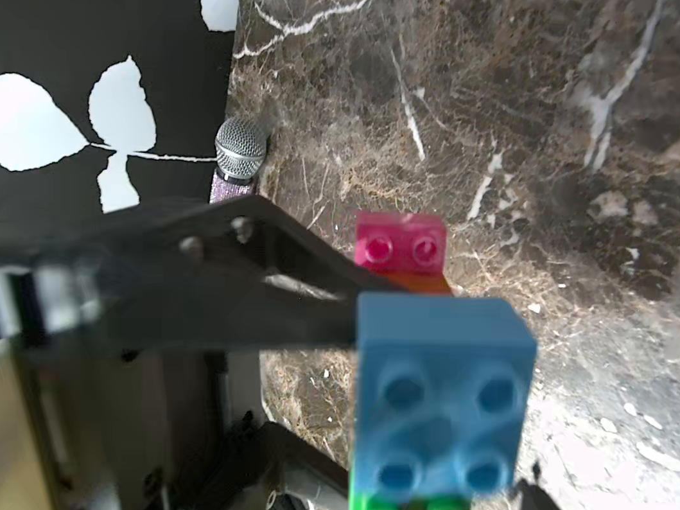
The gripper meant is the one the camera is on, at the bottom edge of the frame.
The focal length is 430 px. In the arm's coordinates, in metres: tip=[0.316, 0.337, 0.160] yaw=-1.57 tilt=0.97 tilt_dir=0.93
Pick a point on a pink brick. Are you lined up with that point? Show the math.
Pink brick: pixel (399, 249)
Going straight down, the gripper lands at: (639, 400)
Error right in the image ~ -0.027 m
Error up in the image ~ 0.057 m
Image right, in the arm's axes = (cos(yaw), sin(yaw)) = (cos(-1.57), sin(-1.57)) = (0.001, -1.000)
Image up, in the arm's axes = (-sin(yaw), cos(yaw)) = (1.000, 0.001)
Move = error right * image right + error up * image up = -0.027 * (0.001, -1.000) + 0.057 * (1.000, 0.001) = (0.057, 0.027) m
Goal = tip + move = (0.316, 0.337) + (0.057, 0.027) = (0.373, 0.364) m
Distance to move = sqrt(0.057**2 + 0.027**2) = 0.063 m
Lined up (within 0.02 m)? 0.063 >= 0.02, so no
